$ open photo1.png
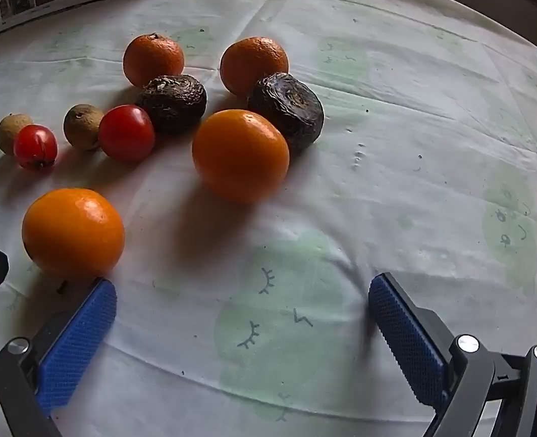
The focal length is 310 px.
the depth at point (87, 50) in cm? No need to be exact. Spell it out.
twenty-one centimetres
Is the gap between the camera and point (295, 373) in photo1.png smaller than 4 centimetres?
no
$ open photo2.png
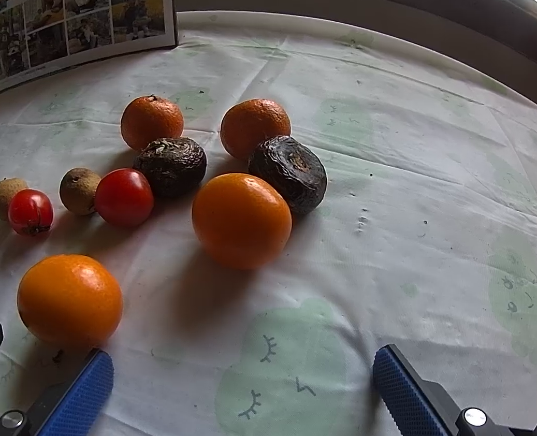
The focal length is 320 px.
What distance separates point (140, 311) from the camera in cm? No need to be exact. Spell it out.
twelve centimetres
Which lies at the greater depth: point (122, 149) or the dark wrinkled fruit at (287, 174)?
point (122, 149)
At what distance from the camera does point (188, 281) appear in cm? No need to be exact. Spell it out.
thirteen centimetres
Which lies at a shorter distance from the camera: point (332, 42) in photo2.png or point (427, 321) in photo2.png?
point (427, 321) in photo2.png
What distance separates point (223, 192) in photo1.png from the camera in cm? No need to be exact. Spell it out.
twelve centimetres
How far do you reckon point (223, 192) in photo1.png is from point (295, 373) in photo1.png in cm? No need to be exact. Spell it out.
seven centimetres
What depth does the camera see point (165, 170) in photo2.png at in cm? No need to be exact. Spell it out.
fifteen centimetres
